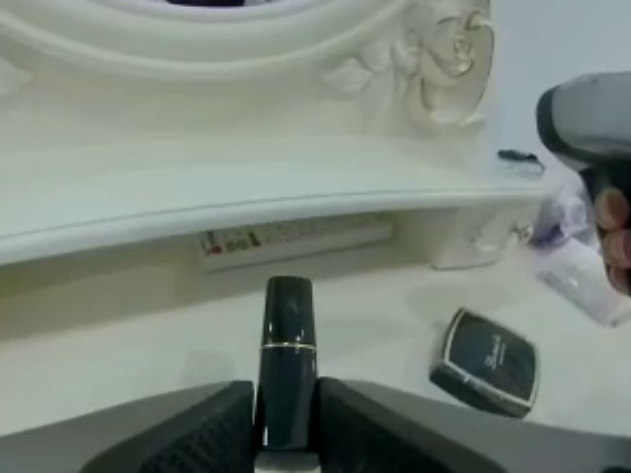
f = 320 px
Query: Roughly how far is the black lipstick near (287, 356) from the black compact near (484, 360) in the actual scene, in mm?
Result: About 144 millimetres.
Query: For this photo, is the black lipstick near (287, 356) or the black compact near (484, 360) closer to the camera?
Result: The black lipstick is closer.
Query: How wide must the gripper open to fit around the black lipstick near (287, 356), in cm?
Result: roughly 1.9 centimetres
